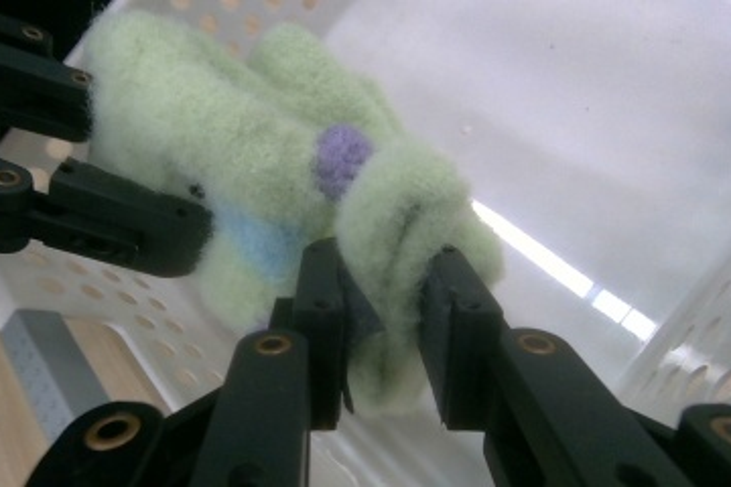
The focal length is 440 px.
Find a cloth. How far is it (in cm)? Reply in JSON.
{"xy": [262, 161], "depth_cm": 9.7}
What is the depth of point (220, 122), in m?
0.105
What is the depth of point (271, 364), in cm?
6.1
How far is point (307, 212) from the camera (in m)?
0.091
